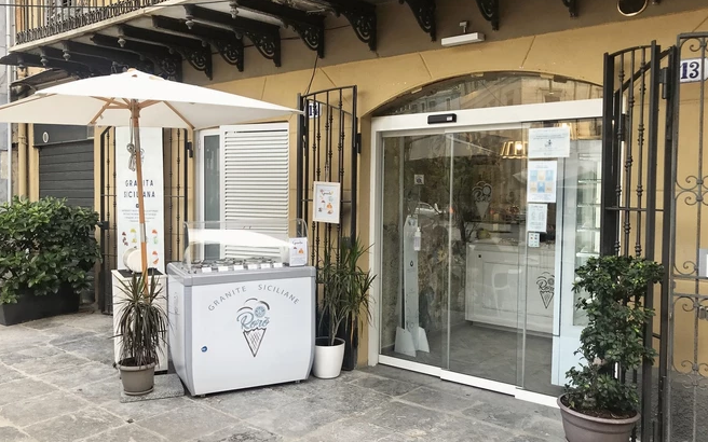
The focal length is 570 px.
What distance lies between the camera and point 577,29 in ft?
14.3

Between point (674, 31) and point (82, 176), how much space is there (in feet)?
27.1

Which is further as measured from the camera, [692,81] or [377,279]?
[377,279]

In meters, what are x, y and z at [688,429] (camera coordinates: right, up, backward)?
(2.17, -1.36, -3.75)

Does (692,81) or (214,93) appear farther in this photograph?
(214,93)

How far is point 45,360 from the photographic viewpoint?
19.1 feet

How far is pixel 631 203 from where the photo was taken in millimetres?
4182

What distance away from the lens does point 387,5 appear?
5432 millimetres

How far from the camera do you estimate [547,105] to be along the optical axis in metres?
4.66

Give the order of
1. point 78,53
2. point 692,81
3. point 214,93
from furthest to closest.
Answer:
1. point 78,53
2. point 214,93
3. point 692,81

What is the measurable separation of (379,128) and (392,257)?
4.27 feet

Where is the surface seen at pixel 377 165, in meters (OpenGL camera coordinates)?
(0.23, 0.55, -5.71)

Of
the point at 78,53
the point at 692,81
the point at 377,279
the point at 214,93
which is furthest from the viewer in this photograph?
the point at 78,53

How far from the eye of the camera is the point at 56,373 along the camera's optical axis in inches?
213

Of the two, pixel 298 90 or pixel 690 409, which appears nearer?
pixel 690 409

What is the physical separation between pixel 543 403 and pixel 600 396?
4.50ft

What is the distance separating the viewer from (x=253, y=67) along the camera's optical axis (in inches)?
259

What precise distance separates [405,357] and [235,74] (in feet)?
12.4

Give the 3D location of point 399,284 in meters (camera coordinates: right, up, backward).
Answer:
(0.47, -0.65, -5.90)

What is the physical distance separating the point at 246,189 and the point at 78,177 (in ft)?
13.1

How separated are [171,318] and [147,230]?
242 centimetres

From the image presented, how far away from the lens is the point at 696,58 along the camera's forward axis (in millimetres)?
3807

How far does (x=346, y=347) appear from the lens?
18.2 feet
